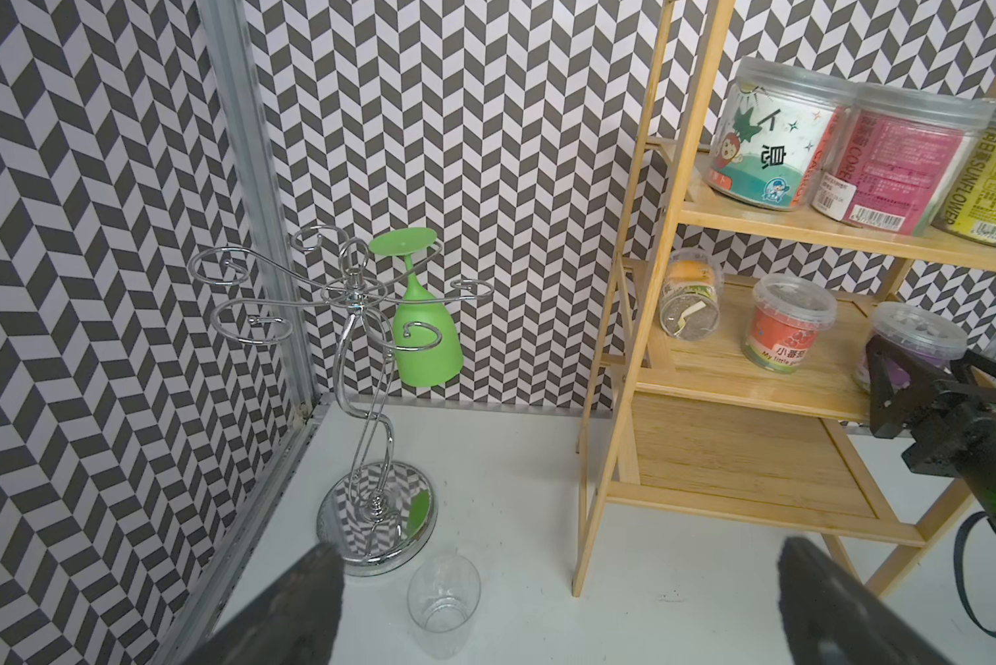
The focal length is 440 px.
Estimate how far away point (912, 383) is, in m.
0.334
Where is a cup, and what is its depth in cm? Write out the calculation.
Position in the image: (445, 586)
Edge pixels: (407, 596), (473, 613)
Size in pixels = √((473 - 407)² + (613 - 596)²) = 68 px
Actual size ≈ 7.7 cm
Distance = focal length × actual size / size in pixels = 440 × 7.7 / 68 = 49.8 cm
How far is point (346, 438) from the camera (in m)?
0.676
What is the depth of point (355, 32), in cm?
51.6
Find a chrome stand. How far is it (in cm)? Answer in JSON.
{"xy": [380, 509], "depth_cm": 56.9}
